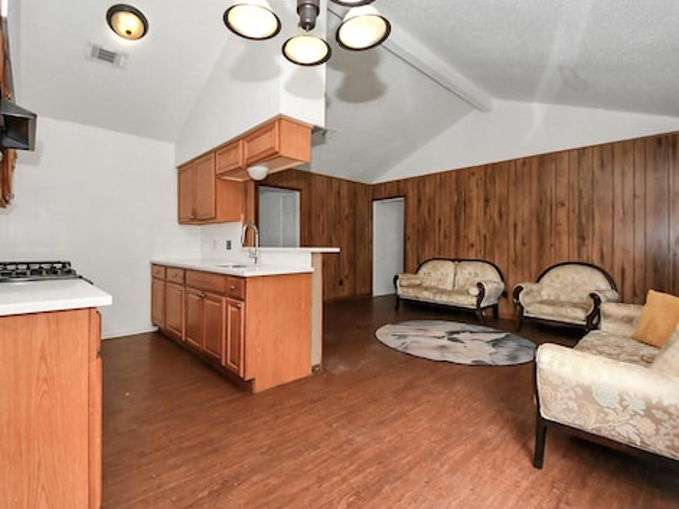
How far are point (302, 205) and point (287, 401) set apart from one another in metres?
3.95

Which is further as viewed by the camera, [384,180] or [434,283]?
[384,180]

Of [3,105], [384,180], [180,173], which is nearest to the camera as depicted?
[3,105]

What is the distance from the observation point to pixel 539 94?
173 inches

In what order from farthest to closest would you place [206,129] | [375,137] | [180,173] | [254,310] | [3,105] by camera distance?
[375,137] → [180,173] → [206,129] → [254,310] → [3,105]

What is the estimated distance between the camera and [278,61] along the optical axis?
2.48 m

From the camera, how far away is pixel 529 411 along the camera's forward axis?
226 cm

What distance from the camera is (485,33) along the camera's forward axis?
116 inches

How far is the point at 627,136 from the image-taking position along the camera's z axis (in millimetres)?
4270

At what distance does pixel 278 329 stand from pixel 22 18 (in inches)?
125

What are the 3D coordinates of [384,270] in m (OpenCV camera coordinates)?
(0.92, 0.32, 7.26)

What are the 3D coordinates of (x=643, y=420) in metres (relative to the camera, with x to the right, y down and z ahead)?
(1.23, 0.67, 1.46)

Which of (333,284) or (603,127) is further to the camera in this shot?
(333,284)

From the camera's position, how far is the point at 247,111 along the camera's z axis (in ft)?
9.08

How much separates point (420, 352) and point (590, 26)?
293 cm

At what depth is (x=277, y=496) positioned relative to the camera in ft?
4.72

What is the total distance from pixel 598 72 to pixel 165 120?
14.4 feet

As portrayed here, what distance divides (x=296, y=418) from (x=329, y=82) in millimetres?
3549

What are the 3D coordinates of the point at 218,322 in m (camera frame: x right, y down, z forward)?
(-0.97, 0.53, 2.62)

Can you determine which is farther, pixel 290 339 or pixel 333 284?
pixel 333 284

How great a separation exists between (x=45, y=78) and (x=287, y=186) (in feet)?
10.7

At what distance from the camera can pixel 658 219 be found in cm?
411

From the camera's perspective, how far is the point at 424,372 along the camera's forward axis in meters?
2.88
